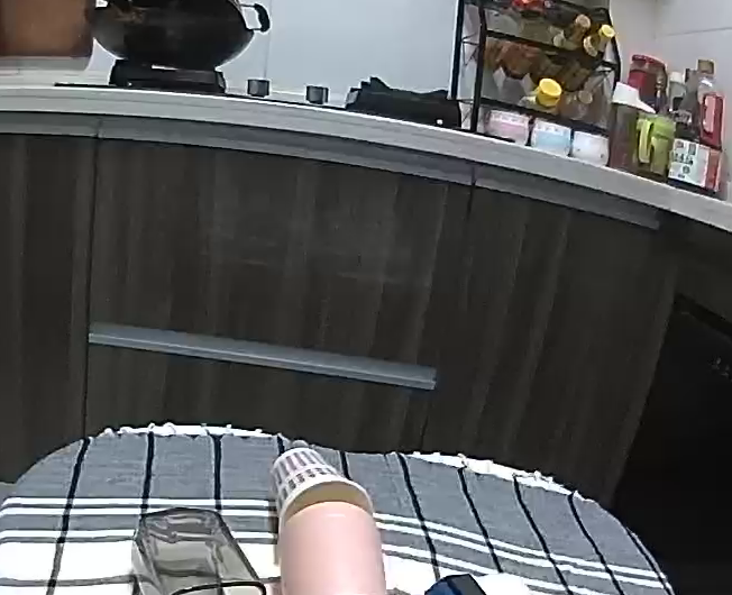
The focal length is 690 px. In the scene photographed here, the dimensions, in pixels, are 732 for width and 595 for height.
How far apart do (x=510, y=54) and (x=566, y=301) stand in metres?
0.617

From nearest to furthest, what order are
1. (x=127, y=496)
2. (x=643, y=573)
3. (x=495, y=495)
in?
(x=127, y=496) → (x=643, y=573) → (x=495, y=495)

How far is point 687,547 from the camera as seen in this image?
96.9cm

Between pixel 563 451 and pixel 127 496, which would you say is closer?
pixel 127 496

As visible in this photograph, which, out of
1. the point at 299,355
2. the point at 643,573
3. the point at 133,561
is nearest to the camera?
the point at 133,561

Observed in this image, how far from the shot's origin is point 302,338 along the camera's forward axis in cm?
112.9

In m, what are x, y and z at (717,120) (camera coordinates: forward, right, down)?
(1.144, 0.676, -0.336)

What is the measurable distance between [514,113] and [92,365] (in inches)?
38.19

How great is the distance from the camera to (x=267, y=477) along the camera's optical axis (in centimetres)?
61.8

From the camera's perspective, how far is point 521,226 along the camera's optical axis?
3.682 ft

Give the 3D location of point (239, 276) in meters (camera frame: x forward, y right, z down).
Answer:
(1.092, -0.200, -0.033)

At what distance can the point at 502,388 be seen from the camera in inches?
46.85

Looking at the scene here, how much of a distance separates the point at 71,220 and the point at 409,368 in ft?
1.990

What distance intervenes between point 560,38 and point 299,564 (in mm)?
1343

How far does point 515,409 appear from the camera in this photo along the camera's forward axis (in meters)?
1.203

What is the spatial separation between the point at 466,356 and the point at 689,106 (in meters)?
0.672

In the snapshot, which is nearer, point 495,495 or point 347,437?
point 495,495

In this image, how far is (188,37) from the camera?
47.05 inches

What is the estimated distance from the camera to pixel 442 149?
1061mm

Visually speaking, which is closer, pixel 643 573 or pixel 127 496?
pixel 127 496

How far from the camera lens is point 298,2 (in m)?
1.522

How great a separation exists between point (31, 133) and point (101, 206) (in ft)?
0.547

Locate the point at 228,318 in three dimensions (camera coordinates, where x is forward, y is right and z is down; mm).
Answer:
(1105, -223, 33)
